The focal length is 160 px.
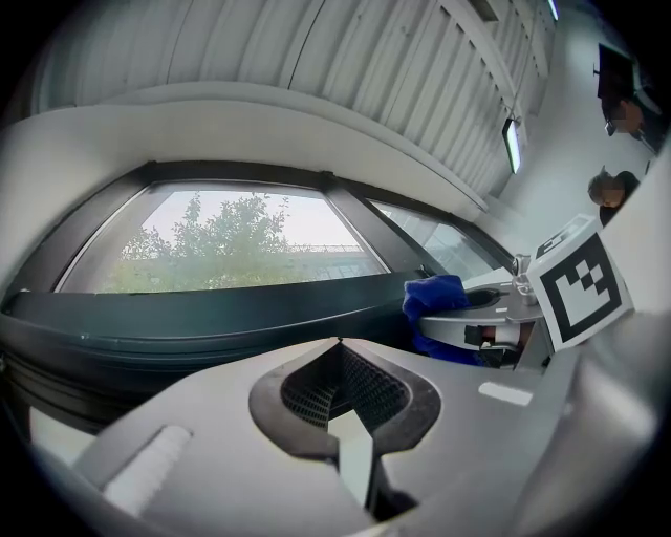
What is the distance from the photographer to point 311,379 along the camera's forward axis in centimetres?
7.5

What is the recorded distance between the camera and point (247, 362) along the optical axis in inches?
2.70

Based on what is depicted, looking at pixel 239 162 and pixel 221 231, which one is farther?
pixel 239 162

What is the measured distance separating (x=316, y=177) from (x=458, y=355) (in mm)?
936

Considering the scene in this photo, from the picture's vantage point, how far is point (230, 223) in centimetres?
51.7

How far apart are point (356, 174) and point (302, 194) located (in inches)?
15.57

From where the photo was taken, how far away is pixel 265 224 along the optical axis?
569mm

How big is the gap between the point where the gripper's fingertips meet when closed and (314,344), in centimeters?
2.8

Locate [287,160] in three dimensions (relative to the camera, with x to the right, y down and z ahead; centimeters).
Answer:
(-26.0, -53.9, 71.5)

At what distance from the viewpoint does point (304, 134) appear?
65.3 cm

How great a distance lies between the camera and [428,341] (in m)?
0.152

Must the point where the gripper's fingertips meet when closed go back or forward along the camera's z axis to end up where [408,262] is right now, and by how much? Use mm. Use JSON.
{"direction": "forward", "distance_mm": 278}

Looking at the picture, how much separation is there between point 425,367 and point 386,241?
1.377 feet

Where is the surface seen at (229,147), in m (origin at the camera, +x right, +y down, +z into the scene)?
(-0.508, -0.549, 0.550)

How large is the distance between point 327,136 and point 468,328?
37.56 inches

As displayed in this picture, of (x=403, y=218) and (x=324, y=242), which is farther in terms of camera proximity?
(x=403, y=218)

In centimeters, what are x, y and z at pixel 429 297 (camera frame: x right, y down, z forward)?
(9.0, 3.2, 14.2)

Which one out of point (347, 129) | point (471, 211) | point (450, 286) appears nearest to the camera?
point (450, 286)

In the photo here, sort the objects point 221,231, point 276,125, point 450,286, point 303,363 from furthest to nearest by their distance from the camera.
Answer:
point 276,125 → point 221,231 → point 450,286 → point 303,363

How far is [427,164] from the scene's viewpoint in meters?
1.070

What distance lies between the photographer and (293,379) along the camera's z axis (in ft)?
0.208

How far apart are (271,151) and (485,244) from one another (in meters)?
2.210

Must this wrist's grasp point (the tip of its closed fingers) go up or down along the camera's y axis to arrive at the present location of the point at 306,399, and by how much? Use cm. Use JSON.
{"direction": "down", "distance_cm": 1.9}

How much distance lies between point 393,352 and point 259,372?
7.2 cm

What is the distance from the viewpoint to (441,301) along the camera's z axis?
141 mm

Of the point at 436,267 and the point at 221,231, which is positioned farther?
the point at 221,231

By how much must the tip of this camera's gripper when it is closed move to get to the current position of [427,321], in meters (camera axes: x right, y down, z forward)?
(0.083, 0.004, 0.035)
